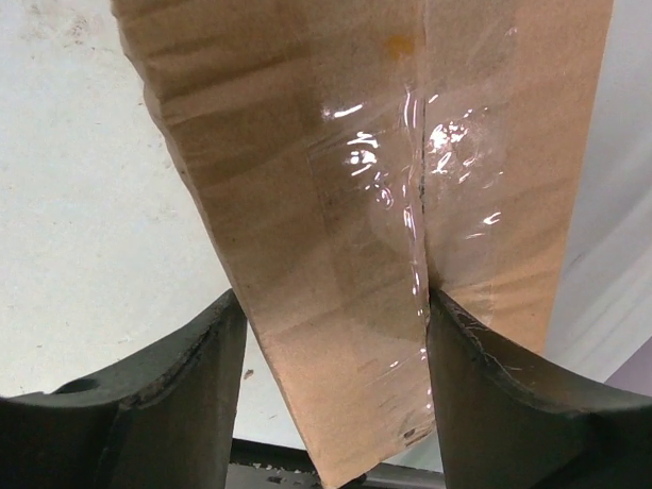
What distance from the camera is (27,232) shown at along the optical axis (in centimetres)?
18.8

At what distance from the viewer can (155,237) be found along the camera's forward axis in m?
0.214

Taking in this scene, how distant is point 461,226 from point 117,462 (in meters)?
0.087

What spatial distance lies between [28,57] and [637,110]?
0.365 m

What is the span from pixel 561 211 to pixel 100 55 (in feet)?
0.534

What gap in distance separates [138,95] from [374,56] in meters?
0.129

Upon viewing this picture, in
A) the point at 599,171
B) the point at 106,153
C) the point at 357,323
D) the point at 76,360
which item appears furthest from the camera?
the point at 599,171

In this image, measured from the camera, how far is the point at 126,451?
0.063m

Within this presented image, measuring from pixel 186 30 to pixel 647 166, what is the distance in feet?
1.351

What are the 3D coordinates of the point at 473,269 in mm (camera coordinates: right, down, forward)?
(41, 7, 125)

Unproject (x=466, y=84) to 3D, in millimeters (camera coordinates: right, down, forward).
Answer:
(28, -32, 90)

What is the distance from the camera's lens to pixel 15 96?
0.533ft

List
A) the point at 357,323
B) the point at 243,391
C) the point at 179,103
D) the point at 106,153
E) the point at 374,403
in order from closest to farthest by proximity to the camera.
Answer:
the point at 179,103 → the point at 357,323 → the point at 374,403 → the point at 106,153 → the point at 243,391

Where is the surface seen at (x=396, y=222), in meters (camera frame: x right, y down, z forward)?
(0.016, -0.005, 0.104)

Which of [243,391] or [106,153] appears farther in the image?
[243,391]

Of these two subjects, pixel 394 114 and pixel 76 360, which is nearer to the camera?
pixel 394 114

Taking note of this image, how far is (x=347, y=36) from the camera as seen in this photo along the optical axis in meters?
0.077

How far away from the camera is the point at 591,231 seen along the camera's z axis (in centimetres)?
38.2

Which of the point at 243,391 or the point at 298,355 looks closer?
the point at 298,355

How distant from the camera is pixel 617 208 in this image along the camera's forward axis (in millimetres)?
381

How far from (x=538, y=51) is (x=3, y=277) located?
0.213m

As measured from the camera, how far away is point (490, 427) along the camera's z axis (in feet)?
0.262

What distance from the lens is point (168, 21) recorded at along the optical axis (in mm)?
71
